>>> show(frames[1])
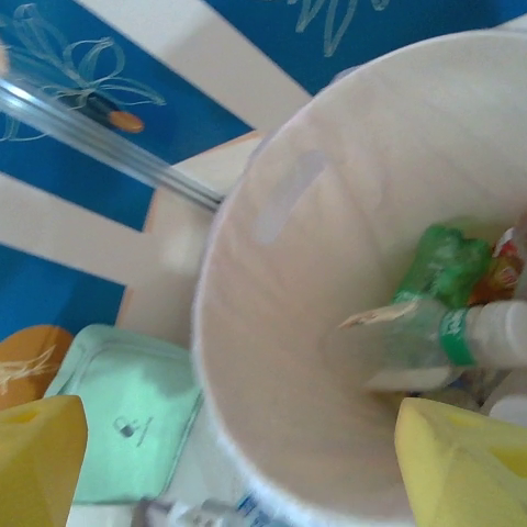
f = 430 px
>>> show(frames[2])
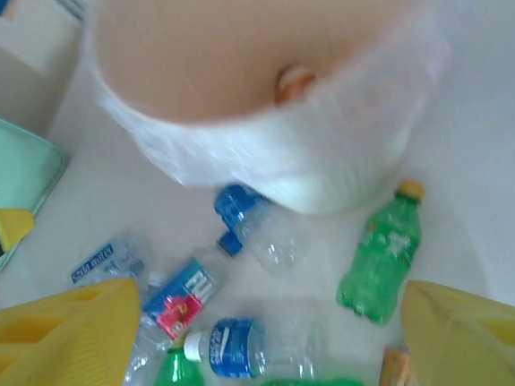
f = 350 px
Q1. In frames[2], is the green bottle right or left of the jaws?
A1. Left.

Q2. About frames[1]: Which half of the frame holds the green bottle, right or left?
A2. Right.

